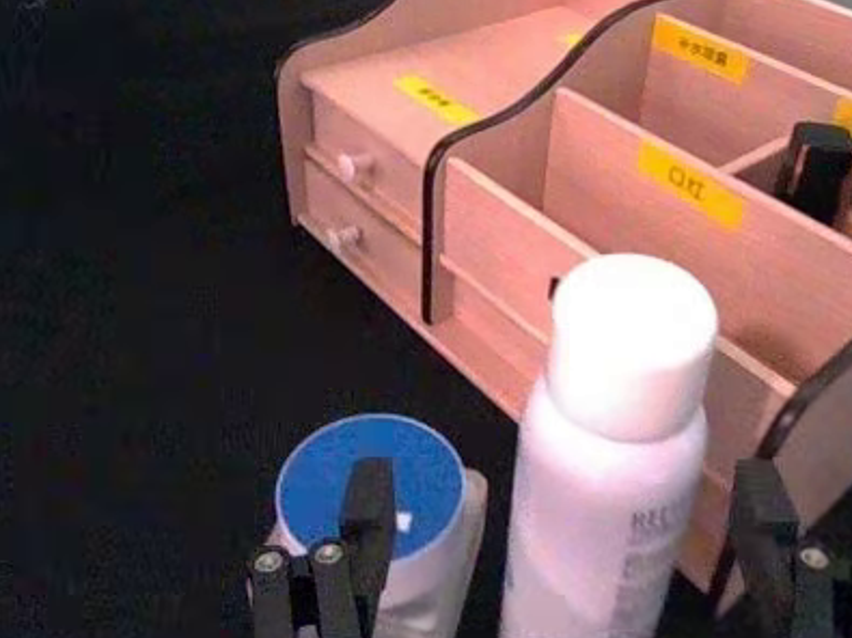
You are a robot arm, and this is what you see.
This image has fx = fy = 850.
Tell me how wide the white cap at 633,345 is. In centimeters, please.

Approx. 3.3 cm.

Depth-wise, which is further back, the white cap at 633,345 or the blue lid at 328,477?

The blue lid.

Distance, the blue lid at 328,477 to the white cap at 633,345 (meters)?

Approx. 0.118 m.

